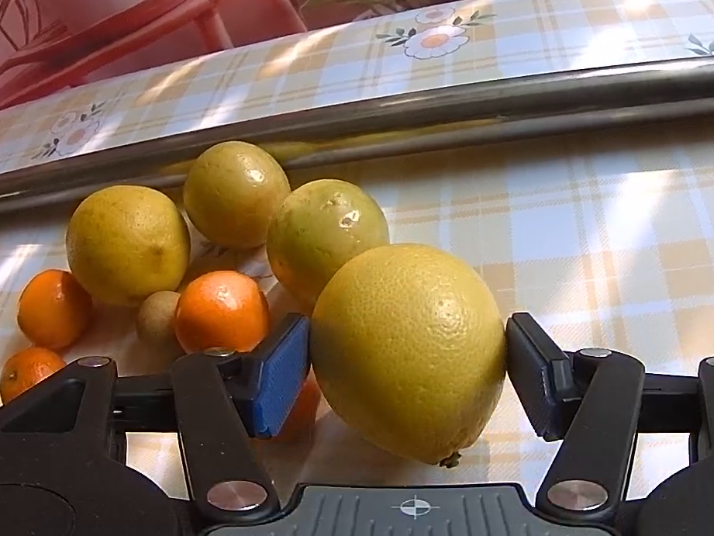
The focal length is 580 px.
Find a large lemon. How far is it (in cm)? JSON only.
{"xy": [406, 328], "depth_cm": 12.4}
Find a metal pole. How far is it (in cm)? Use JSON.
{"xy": [574, 101], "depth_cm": 24.2}
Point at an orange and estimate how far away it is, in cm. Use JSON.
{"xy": [222, 307], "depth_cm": 19.9}
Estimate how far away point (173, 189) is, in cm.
29.3
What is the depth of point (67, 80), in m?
0.614
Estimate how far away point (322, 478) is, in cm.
17.7
